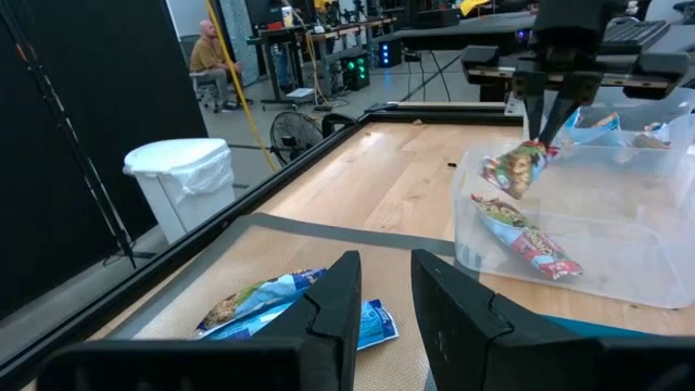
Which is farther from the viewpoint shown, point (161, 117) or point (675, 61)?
point (161, 117)

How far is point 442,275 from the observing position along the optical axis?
0.083 meters

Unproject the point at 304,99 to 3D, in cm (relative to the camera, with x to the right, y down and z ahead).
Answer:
(-54.9, -119.3, 419.8)

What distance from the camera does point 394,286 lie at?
1.096 feet

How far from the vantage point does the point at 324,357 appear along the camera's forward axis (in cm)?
4.9

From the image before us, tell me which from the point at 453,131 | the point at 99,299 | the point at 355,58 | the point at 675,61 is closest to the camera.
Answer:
the point at 675,61

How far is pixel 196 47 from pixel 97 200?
2634mm

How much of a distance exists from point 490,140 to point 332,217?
0.341 meters

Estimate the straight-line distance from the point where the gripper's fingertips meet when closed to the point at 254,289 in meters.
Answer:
0.220

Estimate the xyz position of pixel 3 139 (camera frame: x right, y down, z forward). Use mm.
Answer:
(-1458, -251, 1465)

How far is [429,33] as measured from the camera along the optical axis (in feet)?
4.074

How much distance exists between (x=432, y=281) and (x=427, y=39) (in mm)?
1342

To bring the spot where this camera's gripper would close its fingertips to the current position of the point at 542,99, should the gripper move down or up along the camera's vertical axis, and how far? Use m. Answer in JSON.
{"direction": "up", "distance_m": 0.116}

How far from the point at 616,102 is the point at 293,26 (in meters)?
4.110

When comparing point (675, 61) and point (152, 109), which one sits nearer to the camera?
point (675, 61)

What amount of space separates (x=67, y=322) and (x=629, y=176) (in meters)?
0.653

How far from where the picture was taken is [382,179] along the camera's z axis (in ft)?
1.758

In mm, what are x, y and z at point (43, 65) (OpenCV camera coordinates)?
(-1364, -594, 1548)

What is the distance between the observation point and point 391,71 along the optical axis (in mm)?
5148

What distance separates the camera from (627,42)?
0.824m

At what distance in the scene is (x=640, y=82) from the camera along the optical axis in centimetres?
30.3

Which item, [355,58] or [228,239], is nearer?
[228,239]

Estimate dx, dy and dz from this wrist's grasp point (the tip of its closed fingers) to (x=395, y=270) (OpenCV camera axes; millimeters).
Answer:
(35, 53, 243)

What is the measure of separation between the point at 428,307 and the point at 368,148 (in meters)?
0.587

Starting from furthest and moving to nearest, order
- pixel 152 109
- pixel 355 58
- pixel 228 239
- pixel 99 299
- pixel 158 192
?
pixel 355 58 → pixel 152 109 → pixel 158 192 → pixel 228 239 → pixel 99 299

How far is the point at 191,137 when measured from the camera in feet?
7.616

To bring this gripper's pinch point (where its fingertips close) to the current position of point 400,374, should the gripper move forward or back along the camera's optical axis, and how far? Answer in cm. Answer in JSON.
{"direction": "forward", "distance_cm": 14.5}
